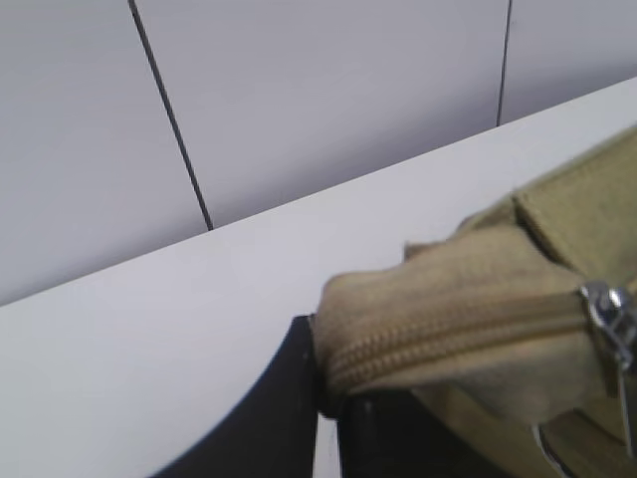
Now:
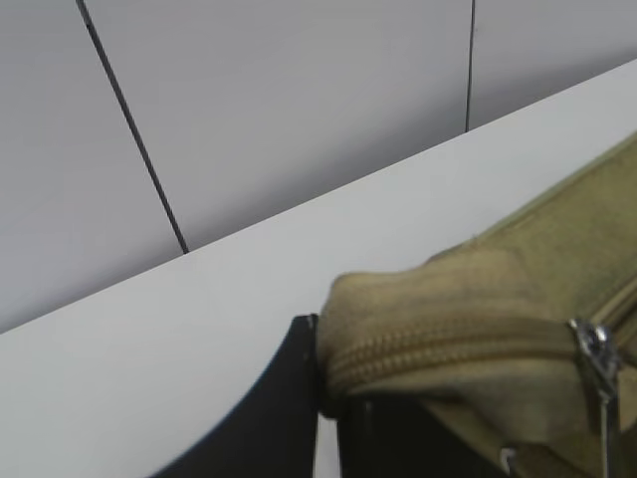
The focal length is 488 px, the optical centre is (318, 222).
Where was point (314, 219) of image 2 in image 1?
[338, 204]
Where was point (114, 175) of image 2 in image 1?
[146, 149]
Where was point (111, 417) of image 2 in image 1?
[132, 381]
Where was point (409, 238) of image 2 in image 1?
[433, 226]
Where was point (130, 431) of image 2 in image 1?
[150, 395]
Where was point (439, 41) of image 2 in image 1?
[474, 33]
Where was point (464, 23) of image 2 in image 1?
[500, 16]
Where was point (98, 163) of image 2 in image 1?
[131, 136]
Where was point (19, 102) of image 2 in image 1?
[60, 70]
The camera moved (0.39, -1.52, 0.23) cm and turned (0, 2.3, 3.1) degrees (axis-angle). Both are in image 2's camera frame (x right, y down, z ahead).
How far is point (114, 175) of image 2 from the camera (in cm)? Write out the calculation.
Same point in image 1: (146, 149)
Lens distortion: small
Without the rotation = (146, 149) rotated by (0, -2.3, -3.1) degrees = (120, 158)
Shift in y = 158 - 175 = -17 px
Pixels from centre = 158 - 222 = -64 px
Depth = (focal length · move down - pixels from centre · move ahead) / shift = (488 · (-1.52) - (-64) · 0.23) / (-17) = (-741.76 - (-14.72)) / (-17) = -727.04 / (-17) = 42.8 cm
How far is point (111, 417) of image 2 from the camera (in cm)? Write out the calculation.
Same point in image 1: (132, 381)
Lens distortion: small
Without the rotation = (132, 381) rotated by (0, -2.3, -3.1) degrees = (118, 394)
Shift in y = 394 - 417 = -23 px
Pixels from centre = 394 - 222 = 172 px
Depth = (focal length · move down - pixels from centre · move ahead) / shift = (488 · (-1.52) - 172 · 0.23) / (-23) = (-741.76 - 39.56) / (-23) = -781.32 / (-23) = 34.0 cm
